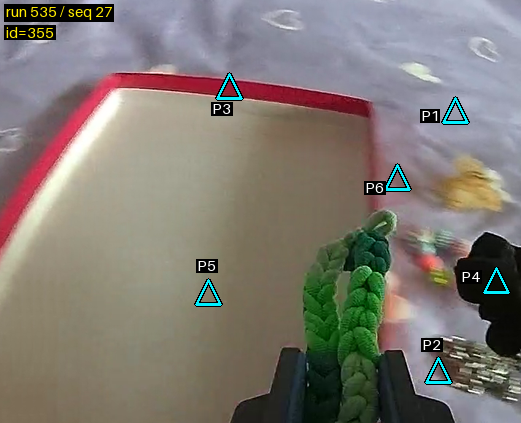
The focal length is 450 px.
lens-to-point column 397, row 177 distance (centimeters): 31.2
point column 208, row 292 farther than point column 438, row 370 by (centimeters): 3.2
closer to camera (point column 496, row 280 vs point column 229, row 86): point column 496, row 280
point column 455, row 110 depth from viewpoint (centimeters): 36.9
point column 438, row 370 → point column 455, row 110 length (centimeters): 25.4
